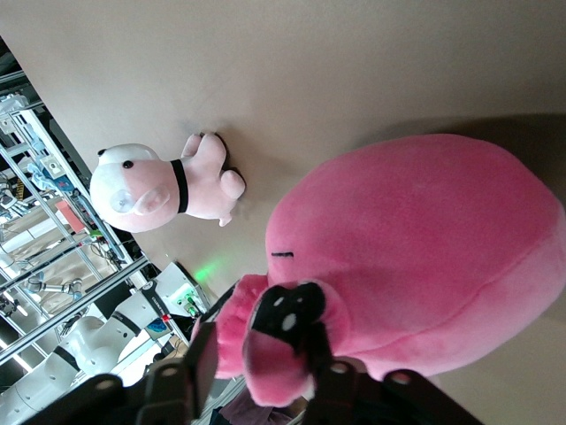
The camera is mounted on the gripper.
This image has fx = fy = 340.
Please tell me whether the spot at (397, 155) or the spot at (528, 328) is farther from the camera. -> the spot at (528, 328)
In terms of depth, which comes first from the camera: the spot at (546, 181) or the spot at (271, 117)? -> the spot at (546, 181)
Tell me which of the spot at (257, 265) and the spot at (422, 304) is more distant from the lens. -> the spot at (257, 265)
